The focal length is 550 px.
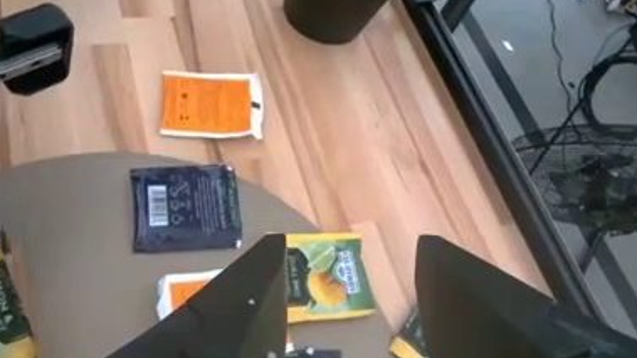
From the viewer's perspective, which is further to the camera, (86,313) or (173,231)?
(173,231)

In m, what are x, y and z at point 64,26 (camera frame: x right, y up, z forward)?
(-0.131, 0.079, 0.274)

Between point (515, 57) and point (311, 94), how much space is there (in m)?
1.694

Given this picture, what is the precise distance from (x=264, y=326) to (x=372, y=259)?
13.80 inches

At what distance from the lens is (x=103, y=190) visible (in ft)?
1.239

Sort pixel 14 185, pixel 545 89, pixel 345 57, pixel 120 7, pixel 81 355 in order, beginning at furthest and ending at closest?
1. pixel 545 89
2. pixel 345 57
3. pixel 120 7
4. pixel 14 185
5. pixel 81 355

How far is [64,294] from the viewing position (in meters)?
0.337

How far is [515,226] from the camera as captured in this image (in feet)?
1.570

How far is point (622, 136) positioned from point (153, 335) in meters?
1.401

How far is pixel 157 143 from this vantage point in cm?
41.1

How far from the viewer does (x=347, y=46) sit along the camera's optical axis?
1.729 feet

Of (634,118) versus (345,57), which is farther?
(634,118)

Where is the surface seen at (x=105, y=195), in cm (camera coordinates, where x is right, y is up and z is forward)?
(-14.9, -1.2, 37.6)

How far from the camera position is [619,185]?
1.229 metres

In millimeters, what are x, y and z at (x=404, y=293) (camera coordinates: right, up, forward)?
(64, -86, 412)

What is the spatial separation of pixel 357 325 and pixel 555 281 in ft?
0.592

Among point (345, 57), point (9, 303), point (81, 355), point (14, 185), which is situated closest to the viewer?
point (9, 303)

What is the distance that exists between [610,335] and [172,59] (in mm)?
436

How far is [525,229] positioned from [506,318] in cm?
43.1

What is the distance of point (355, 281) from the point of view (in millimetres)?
395

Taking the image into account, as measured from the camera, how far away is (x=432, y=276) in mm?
97

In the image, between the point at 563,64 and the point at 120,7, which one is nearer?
the point at 120,7

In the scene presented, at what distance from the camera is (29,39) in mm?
263
